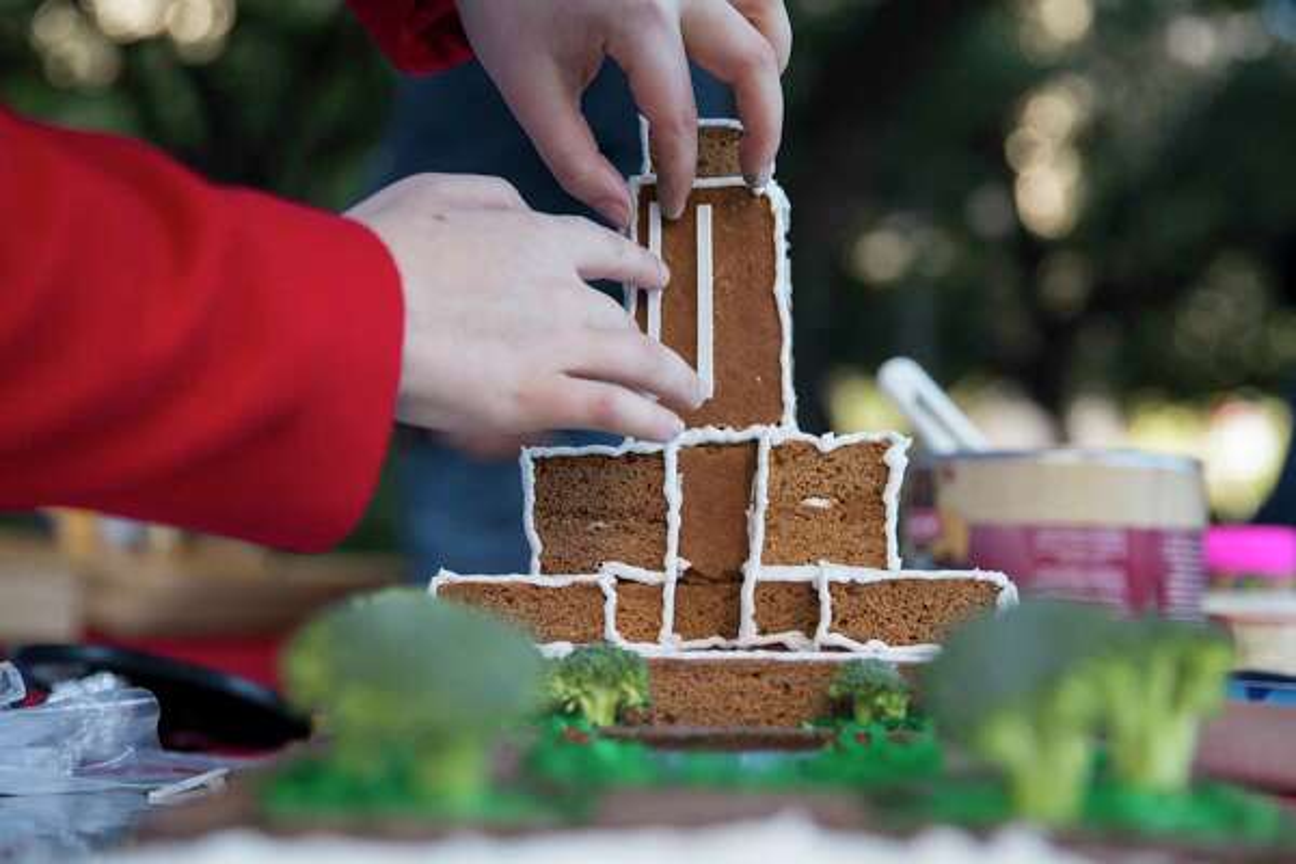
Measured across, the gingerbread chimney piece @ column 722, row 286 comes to 2.4 in.
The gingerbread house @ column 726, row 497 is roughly 8.7 in across.
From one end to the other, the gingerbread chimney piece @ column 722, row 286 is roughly 4.5 in.
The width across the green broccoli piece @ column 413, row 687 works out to 2.5 in.
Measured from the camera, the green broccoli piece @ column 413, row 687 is 24.7 in away.
